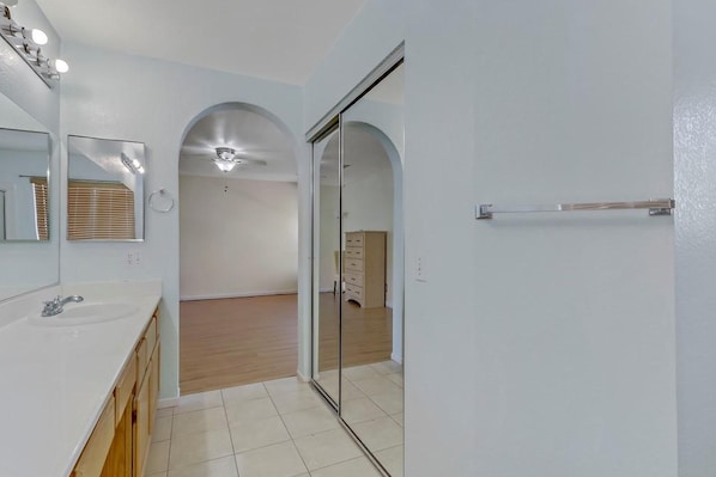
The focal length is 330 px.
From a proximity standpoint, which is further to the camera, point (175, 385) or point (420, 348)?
point (175, 385)

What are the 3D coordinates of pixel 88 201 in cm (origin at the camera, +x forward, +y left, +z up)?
(237, 192, 26)

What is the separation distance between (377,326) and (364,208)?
84cm

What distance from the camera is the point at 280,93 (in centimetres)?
294

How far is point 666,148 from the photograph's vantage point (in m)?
0.85

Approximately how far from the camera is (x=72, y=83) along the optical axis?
7.66 ft

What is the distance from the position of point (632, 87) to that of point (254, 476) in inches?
92.3

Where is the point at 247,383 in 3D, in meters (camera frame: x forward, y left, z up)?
(2.95, 1.00, -1.31)

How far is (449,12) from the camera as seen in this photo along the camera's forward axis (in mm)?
1280

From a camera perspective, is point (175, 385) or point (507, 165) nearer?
point (507, 165)

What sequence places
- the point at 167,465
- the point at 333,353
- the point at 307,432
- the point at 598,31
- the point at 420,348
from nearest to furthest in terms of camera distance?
the point at 598,31, the point at 420,348, the point at 167,465, the point at 307,432, the point at 333,353

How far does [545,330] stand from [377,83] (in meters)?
1.55

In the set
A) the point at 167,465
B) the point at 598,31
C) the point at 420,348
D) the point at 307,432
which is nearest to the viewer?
the point at 598,31

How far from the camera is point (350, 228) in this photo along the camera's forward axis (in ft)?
8.14

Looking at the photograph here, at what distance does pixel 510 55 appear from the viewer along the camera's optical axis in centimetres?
111

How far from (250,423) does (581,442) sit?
2.07 metres

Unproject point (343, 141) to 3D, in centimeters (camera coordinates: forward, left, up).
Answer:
(244, 11, 72)

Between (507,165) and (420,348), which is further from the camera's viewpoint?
(420,348)

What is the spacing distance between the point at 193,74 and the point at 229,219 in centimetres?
501

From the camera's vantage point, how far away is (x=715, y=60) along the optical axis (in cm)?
53

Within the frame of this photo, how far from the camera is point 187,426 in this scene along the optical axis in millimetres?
2269

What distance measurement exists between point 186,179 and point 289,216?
89.9 inches

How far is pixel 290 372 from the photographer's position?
3191 mm
